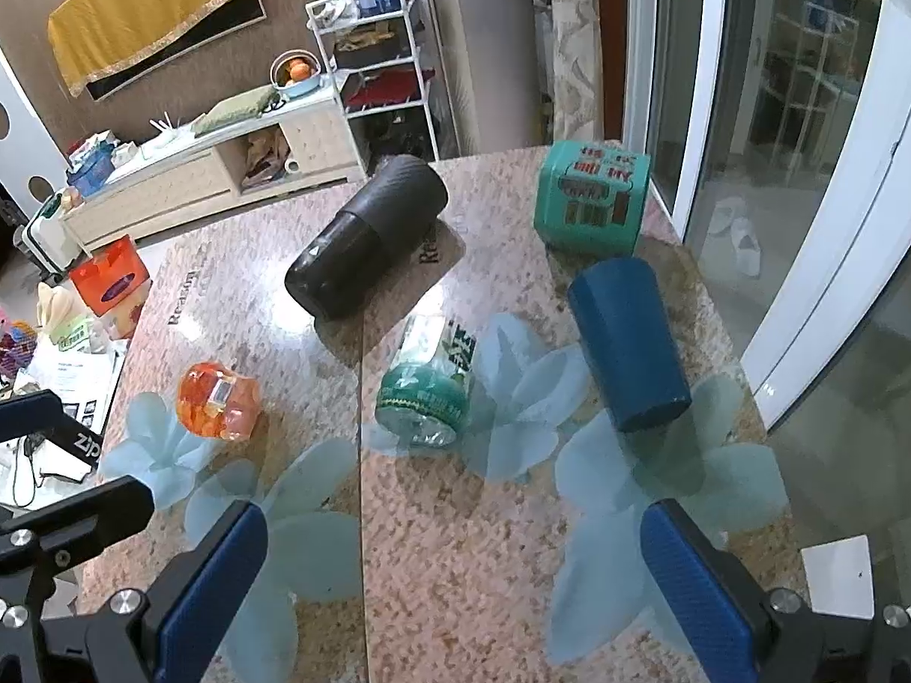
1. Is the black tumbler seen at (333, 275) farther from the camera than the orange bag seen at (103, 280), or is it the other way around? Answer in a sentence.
The orange bag, it's more distant.
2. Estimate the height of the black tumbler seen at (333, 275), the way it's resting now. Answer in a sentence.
It stands 7.6 centimeters high.
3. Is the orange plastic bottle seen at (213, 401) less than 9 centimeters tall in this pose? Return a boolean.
True
